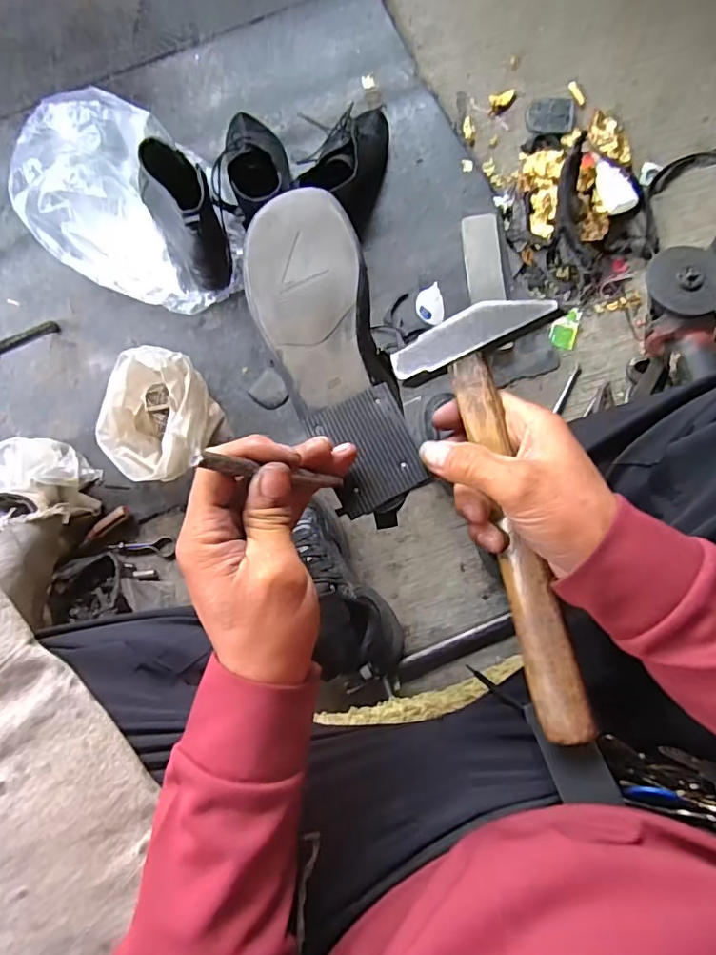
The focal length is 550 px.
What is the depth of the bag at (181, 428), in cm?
66.3
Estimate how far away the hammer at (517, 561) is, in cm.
32.3
